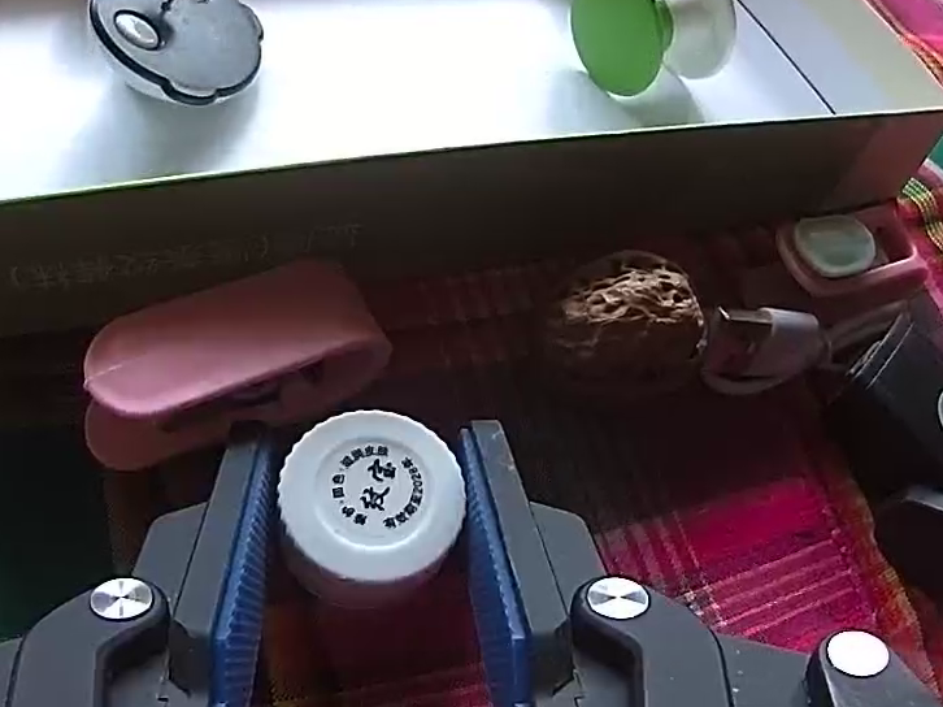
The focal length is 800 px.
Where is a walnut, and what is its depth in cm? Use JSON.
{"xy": [625, 316], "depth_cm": 12.3}
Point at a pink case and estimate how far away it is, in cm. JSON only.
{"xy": [222, 361], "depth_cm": 11.4}
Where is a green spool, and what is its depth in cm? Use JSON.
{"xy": [644, 24], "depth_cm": 17.7}
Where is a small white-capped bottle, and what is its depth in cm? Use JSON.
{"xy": [372, 491], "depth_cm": 10.8}
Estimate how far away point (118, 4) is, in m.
0.16
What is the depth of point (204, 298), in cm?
12.2
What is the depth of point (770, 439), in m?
0.14
